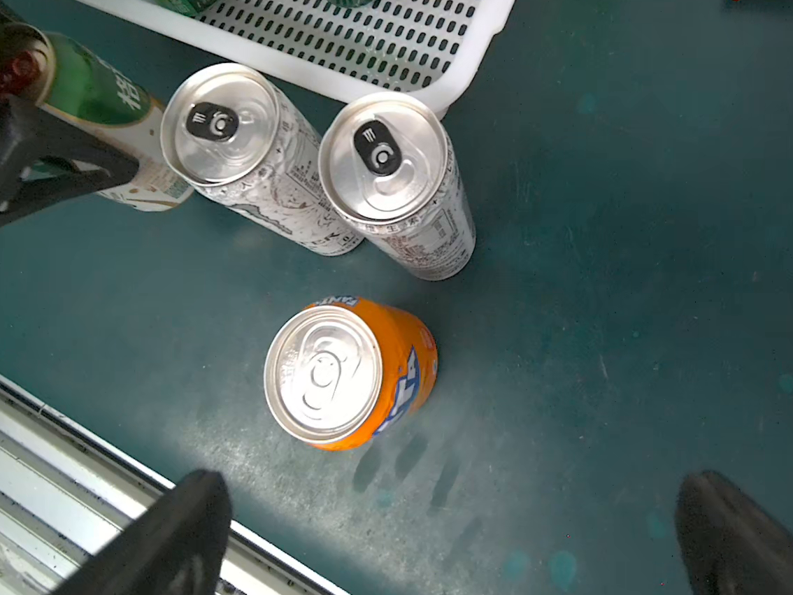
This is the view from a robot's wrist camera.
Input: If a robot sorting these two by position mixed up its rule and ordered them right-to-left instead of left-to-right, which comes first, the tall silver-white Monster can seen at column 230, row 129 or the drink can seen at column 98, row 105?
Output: the tall silver-white Monster can
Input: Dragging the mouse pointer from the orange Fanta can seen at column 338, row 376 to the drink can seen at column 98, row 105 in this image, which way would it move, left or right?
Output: left
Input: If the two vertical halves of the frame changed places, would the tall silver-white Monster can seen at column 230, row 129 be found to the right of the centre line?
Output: yes
